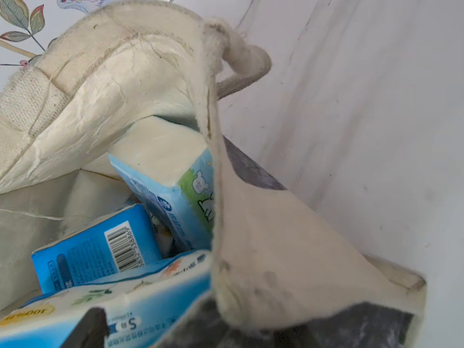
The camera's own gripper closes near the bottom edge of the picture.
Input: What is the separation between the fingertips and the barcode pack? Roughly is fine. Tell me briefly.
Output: It's 172 mm.
